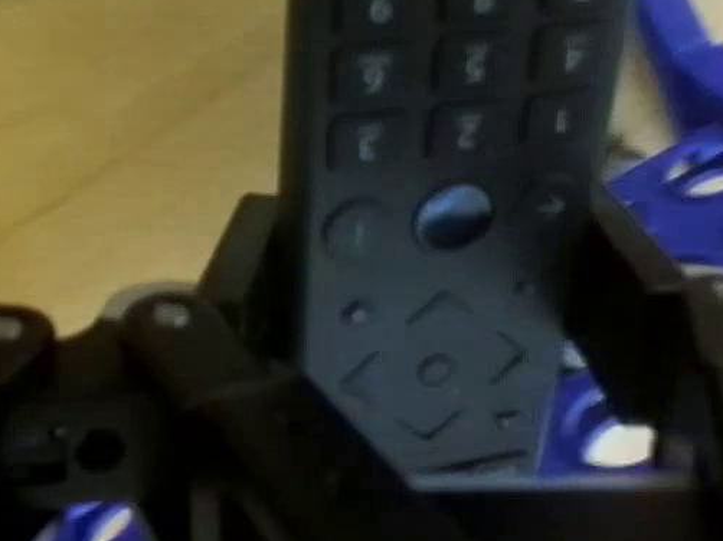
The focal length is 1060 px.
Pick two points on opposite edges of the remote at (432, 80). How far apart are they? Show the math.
Real span ≈ 4.4 cm
Edges: (285, 74), (614, 88)
Span in pixels = √((614 − 285)² + (88 − 74)²) = 329 px
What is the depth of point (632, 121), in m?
0.388
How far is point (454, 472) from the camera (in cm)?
16.1
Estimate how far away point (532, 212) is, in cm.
14.3
